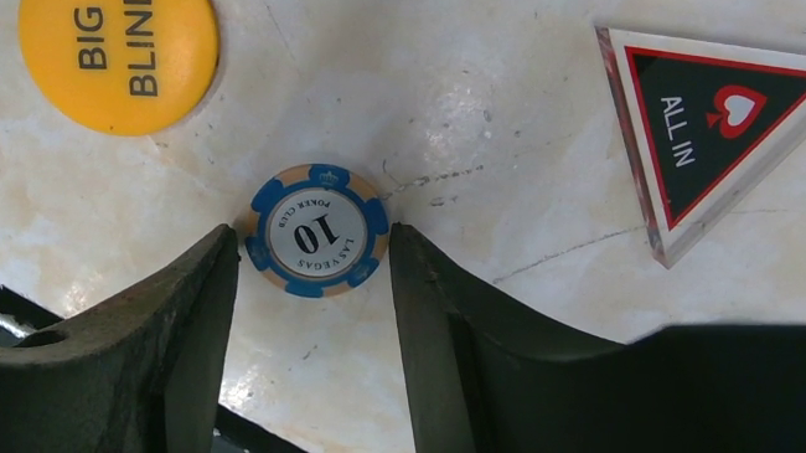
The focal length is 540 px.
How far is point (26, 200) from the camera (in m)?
0.15
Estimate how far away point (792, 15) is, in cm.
13.5
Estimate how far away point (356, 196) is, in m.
0.15
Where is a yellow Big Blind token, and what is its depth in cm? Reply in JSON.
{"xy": [119, 44], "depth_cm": 13.1}
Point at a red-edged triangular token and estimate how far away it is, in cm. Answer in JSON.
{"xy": [722, 104], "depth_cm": 13.9}
